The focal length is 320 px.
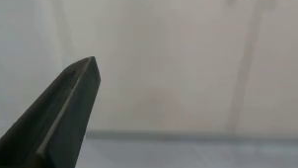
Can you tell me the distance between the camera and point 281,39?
26.86 inches

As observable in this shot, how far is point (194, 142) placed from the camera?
102.4 centimetres

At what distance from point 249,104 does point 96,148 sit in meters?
0.497

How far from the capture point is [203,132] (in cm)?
90.8

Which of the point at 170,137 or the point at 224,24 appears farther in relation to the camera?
the point at 170,137

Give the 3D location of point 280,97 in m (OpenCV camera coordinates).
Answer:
(0.348, 0.036, 0.802)

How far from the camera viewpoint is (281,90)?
783 mm

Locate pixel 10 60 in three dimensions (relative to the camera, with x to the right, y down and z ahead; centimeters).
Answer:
(-23.6, -4.0, 58.6)

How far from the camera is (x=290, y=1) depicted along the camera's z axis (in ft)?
2.035

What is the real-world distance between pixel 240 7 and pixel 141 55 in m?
0.244

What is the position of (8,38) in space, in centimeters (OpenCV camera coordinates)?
(-23.4, -7.7, 57.2)

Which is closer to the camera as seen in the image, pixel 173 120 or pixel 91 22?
pixel 91 22

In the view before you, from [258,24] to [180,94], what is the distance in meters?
0.268

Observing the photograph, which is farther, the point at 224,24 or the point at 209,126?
the point at 209,126

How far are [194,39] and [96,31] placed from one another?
21.1cm

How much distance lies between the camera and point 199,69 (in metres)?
0.756

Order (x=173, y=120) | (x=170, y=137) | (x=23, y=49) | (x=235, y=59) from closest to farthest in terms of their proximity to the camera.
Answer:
(x=23, y=49) < (x=235, y=59) < (x=173, y=120) < (x=170, y=137)

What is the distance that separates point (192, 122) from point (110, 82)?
25.1 cm

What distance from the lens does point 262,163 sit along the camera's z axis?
0.960 metres

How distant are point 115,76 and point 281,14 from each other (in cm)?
40.8

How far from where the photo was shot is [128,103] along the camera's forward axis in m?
0.844

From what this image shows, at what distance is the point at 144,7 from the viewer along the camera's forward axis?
0.659 metres

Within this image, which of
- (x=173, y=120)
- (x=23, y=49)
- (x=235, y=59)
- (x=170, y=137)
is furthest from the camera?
(x=170, y=137)
